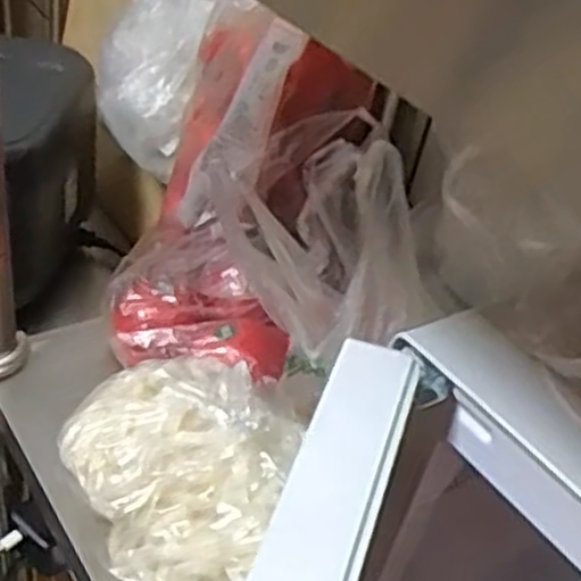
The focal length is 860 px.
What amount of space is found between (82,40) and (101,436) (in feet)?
2.752

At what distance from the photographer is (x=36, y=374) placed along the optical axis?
2.100 ft

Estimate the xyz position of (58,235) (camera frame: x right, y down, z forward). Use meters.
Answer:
(-0.268, -0.064, 0.978)

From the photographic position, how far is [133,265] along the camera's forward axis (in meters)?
0.660

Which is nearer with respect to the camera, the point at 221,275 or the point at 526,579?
the point at 526,579

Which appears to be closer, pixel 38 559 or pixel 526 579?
pixel 526 579

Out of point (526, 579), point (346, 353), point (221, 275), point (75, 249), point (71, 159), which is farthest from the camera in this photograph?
point (75, 249)

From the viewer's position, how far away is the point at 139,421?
0.515 meters

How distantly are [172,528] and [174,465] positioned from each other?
1.45 inches

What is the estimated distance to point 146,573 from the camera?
0.490m

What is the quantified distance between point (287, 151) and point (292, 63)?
0.063 metres

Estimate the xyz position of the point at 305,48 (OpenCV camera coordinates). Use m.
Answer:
(0.008, -0.173, 0.651)

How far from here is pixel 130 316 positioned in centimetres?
63.2

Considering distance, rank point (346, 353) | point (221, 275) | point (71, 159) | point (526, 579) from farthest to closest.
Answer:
point (71, 159) → point (221, 275) → point (526, 579) → point (346, 353)

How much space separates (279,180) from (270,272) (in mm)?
198

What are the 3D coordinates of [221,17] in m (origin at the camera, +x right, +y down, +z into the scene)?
(-0.061, -0.227, 0.751)

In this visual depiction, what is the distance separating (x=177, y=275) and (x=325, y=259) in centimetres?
11.3

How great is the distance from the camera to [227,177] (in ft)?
2.229

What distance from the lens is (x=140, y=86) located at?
894 millimetres

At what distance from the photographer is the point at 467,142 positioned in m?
0.346

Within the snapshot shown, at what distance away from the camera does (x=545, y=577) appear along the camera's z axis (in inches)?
19.96

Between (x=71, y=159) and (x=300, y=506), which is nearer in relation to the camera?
(x=300, y=506)

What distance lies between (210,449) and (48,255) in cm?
53.9
